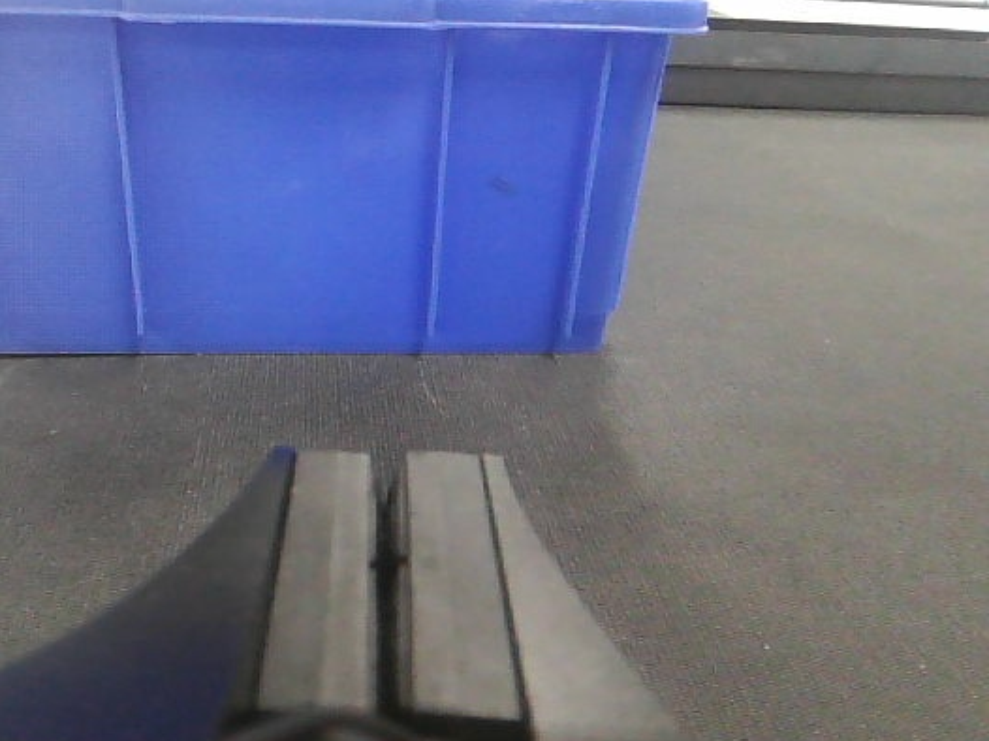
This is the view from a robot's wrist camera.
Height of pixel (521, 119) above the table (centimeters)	12
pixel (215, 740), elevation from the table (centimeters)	16
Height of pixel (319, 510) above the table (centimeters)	15
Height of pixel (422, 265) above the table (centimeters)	5
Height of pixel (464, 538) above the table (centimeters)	15
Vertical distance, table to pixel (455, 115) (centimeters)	12
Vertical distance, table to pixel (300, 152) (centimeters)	10
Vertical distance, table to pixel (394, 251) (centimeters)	6
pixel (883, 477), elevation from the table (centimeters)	0
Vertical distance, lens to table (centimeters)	21
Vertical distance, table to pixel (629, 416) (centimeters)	0
